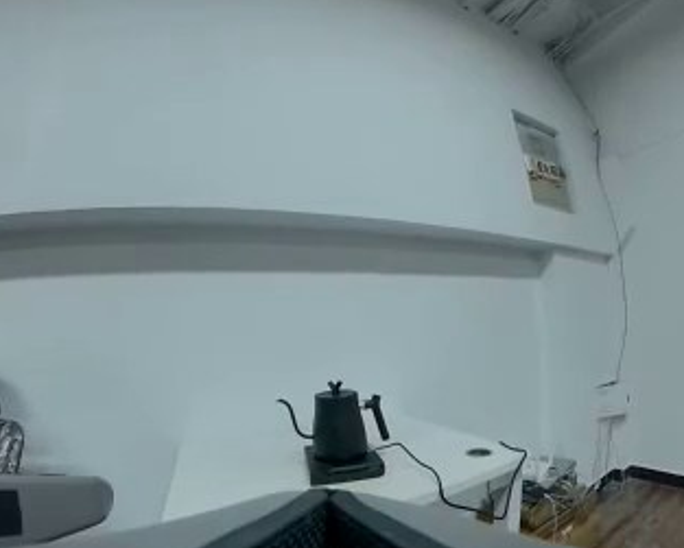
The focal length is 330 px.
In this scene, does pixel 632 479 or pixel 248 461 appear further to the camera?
pixel 632 479

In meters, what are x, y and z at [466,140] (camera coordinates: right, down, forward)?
(0.550, -0.606, 1.418)

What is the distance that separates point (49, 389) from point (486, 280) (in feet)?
5.790

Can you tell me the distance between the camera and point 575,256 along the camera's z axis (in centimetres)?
171.5

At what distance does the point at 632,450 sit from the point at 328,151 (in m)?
2.397

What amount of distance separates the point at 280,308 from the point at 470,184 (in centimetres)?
93.8

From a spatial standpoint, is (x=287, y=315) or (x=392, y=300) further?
(x=392, y=300)

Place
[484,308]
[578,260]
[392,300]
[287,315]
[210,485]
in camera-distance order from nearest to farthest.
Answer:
[210,485]
[287,315]
[392,300]
[484,308]
[578,260]

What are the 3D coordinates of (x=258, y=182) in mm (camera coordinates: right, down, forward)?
(-253, -287, 1008)

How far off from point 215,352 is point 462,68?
68.77 inches

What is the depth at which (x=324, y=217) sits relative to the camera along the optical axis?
1.102m

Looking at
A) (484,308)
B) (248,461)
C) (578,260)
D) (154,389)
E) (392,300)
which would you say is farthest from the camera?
(578,260)

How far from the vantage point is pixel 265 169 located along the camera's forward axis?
1.028 m

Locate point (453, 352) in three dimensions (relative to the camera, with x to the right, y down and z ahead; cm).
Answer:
(47.4, 32.5, 133.1)

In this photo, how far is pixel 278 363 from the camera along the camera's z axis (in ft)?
3.492

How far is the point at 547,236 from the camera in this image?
150.6 centimetres

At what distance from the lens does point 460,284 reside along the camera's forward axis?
55.97 inches

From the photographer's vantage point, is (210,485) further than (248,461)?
No

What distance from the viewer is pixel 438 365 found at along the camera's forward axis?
1290mm

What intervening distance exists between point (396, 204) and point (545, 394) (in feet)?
4.160

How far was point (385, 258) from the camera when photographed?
1.306 m

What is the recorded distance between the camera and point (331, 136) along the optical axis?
114.5 cm

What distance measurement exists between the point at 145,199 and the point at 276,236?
44.8 cm
